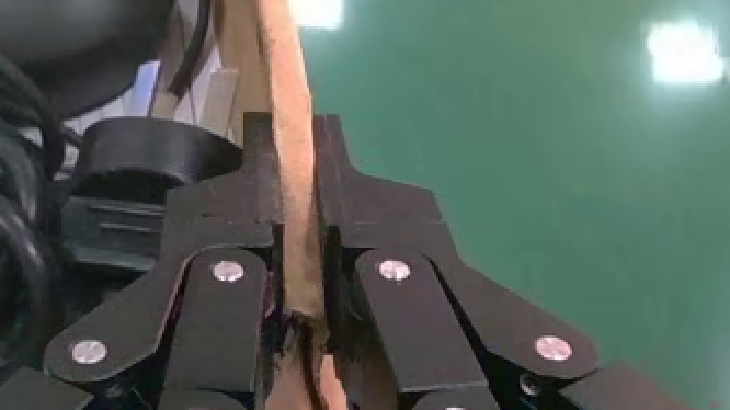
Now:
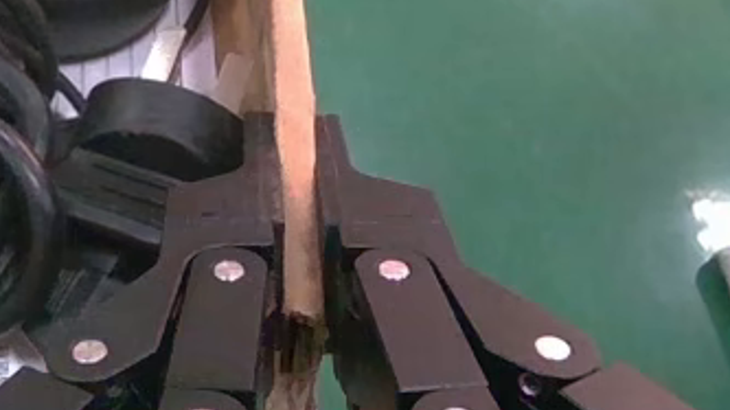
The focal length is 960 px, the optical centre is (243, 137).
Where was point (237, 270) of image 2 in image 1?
on the gripper
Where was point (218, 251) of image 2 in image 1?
on the gripper
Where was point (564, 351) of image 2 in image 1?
on the gripper
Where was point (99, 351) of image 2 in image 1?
on the gripper
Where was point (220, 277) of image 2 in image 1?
on the gripper
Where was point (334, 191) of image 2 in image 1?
on the gripper
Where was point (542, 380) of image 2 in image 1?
on the gripper
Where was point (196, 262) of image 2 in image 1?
on the gripper
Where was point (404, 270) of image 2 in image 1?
on the gripper
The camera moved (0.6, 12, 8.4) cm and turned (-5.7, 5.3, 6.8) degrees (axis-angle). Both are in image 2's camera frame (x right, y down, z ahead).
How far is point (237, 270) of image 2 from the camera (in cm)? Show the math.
Match in image 1: it moves with the camera, so can't triangulate
Depth ≈ 11.4 cm
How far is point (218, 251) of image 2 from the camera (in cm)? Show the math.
Match in image 1: it moves with the camera, so can't triangulate
Depth ≈ 11.9 cm
